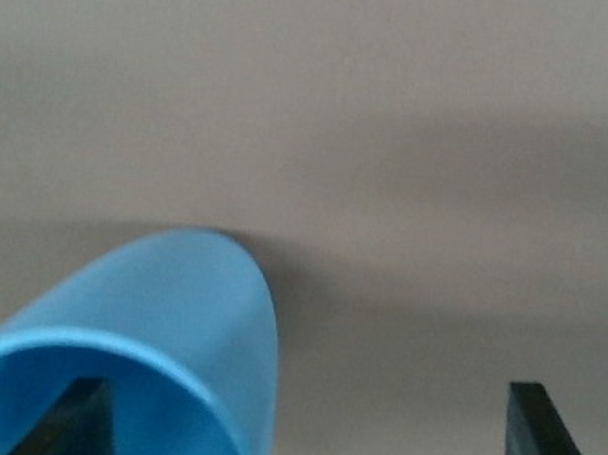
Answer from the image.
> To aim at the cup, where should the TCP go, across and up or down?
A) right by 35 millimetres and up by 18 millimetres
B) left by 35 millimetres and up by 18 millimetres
B
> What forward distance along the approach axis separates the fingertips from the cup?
8 millimetres
